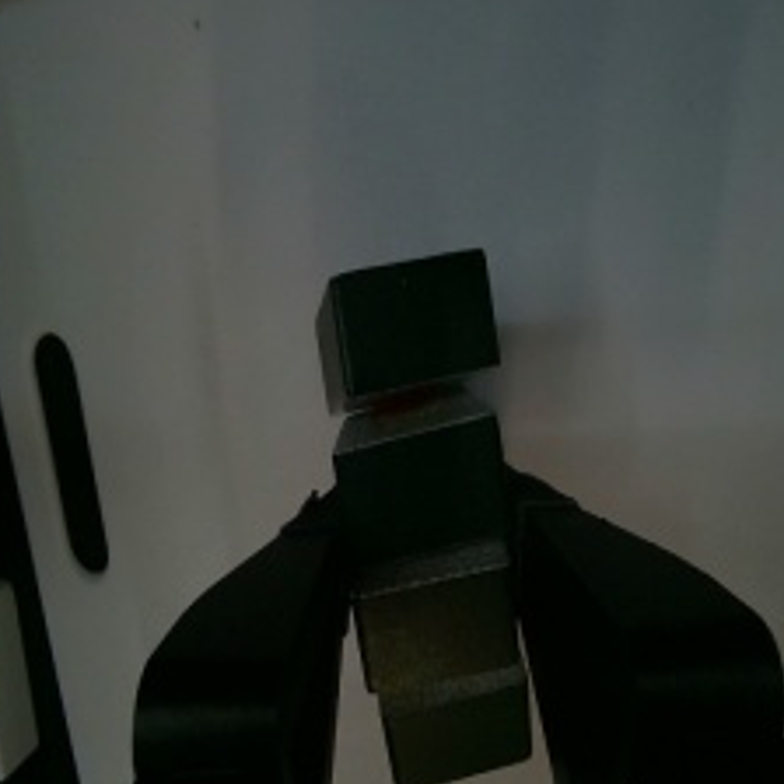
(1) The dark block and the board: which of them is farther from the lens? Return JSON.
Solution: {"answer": "board"}
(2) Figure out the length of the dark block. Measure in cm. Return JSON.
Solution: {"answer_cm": 3.2}
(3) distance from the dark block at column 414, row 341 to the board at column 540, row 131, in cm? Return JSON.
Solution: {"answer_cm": 8.9}
